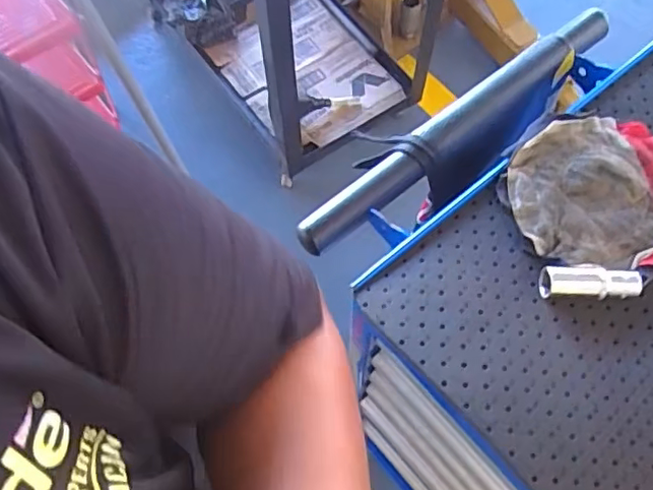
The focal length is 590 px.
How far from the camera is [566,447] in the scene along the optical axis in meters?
0.421

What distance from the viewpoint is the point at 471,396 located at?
0.435 meters

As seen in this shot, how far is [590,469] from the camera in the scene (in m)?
0.416

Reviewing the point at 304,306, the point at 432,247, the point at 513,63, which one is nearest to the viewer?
the point at 304,306

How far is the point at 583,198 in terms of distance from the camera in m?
0.528

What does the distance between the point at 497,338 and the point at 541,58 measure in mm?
352

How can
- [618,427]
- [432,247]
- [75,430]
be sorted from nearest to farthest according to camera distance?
1. [75,430]
2. [618,427]
3. [432,247]

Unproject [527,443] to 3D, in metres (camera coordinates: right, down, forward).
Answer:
(0.148, 0.146, 0.419)

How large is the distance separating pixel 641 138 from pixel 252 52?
1.423 meters

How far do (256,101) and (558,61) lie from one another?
1.172 metres

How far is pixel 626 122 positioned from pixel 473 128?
0.477 ft

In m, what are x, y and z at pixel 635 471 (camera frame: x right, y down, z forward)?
(0.230, 0.168, 0.420)

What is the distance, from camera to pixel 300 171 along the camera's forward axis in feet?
5.355

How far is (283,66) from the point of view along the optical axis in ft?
4.664

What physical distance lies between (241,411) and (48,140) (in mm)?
152

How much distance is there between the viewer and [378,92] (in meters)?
1.723

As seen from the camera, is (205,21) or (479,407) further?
(205,21)

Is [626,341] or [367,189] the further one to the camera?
[367,189]

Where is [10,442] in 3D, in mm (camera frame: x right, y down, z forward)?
(-91, 57, 173)

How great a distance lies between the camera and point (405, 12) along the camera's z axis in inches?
73.17

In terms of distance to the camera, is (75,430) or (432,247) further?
(432,247)

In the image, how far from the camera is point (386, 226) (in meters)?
0.575

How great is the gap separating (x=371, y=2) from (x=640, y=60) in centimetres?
136.3
